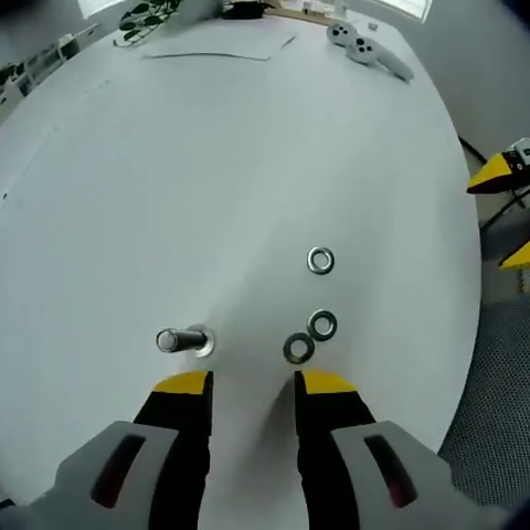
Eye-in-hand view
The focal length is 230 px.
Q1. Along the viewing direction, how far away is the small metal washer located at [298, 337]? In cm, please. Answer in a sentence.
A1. From where the picture was taken, the small metal washer located at [298, 337] is about 13.7 centimeters away.

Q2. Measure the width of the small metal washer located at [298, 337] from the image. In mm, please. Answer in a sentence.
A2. Measured across, the small metal washer located at [298, 337] comes to 19 millimeters.

